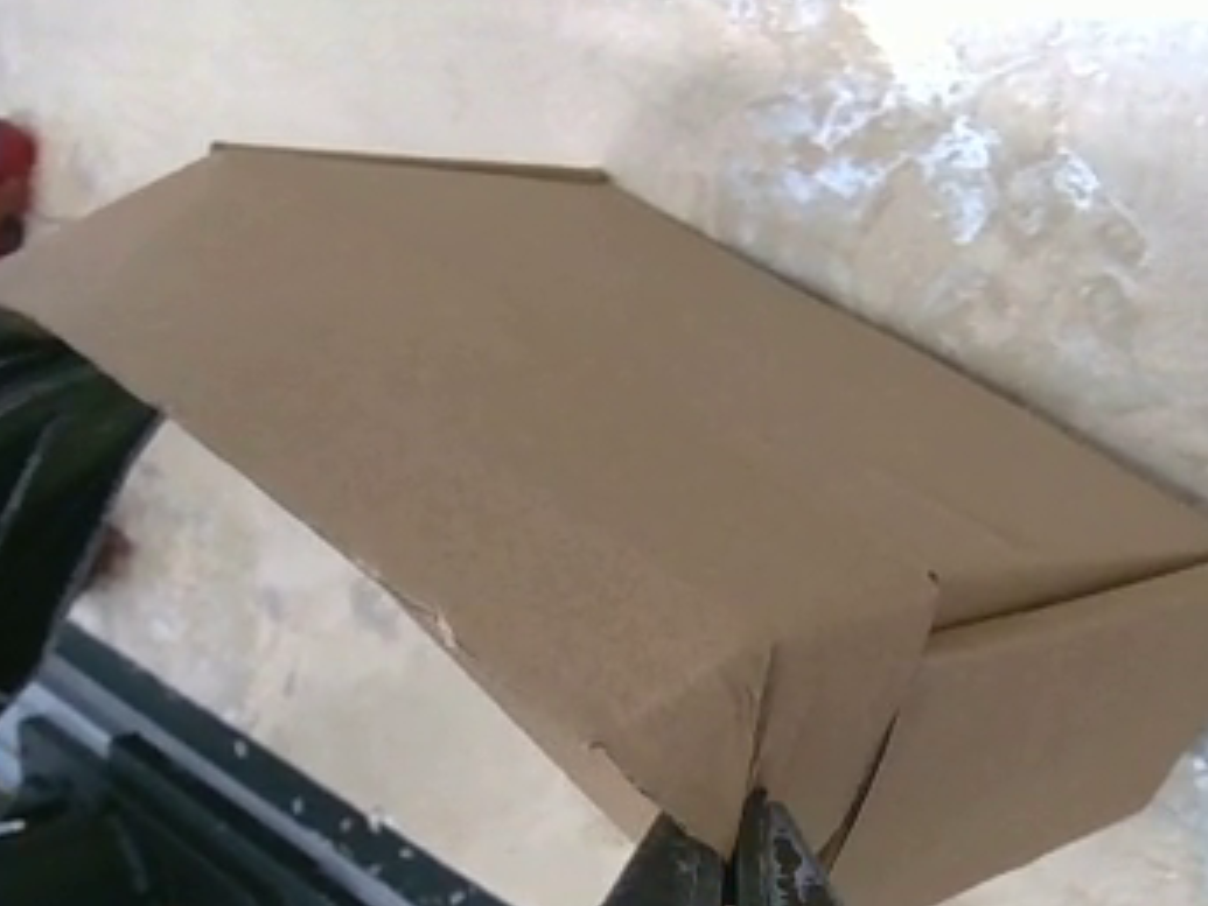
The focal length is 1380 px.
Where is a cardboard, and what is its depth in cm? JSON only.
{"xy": [730, 536], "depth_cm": 15.7}
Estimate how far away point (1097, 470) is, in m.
0.220
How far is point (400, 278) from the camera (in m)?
0.212
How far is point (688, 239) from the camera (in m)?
0.277
